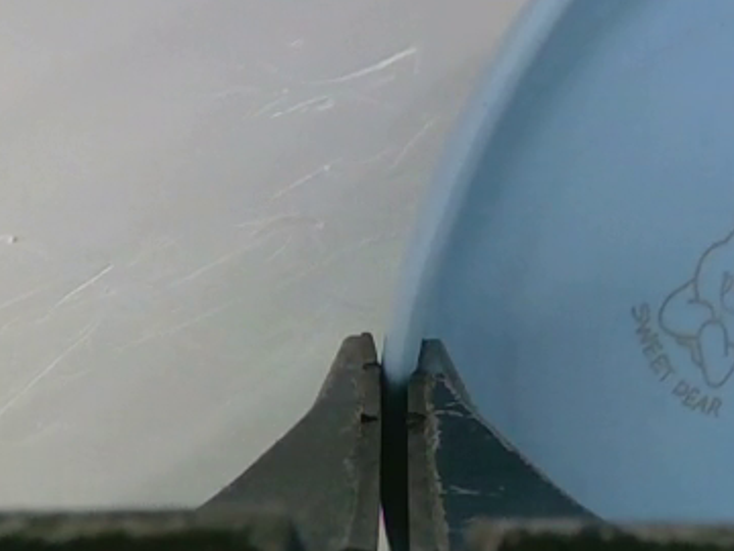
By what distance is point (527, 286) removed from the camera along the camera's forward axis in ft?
0.52

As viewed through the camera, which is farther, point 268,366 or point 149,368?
point 268,366

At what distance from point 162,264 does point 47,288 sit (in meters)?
0.05

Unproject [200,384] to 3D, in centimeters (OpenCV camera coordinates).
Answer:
(-8.4, 5.5, 45.3)

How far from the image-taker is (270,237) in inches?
16.54

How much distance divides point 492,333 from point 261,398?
0.34m

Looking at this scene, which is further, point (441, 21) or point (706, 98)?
point (441, 21)

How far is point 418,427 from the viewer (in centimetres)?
10.2

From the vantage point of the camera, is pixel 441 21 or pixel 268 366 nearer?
pixel 441 21

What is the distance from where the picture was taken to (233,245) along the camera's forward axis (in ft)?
1.35

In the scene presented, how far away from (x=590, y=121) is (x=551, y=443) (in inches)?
2.51

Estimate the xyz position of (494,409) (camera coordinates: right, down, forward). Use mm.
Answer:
(23, 24, 160)

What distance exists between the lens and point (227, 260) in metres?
0.41

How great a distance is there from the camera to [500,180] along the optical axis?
144 millimetres

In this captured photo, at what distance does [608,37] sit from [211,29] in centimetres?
23.4

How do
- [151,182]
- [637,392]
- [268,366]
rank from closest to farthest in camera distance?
[637,392] → [151,182] → [268,366]

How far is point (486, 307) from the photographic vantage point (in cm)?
15.2

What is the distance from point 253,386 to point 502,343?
1.079ft

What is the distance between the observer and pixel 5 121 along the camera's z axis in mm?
330

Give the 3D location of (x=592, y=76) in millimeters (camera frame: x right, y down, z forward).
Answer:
(39, -34, 147)

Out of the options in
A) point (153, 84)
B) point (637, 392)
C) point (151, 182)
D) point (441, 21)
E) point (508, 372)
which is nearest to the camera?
point (508, 372)

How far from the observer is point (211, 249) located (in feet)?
1.34
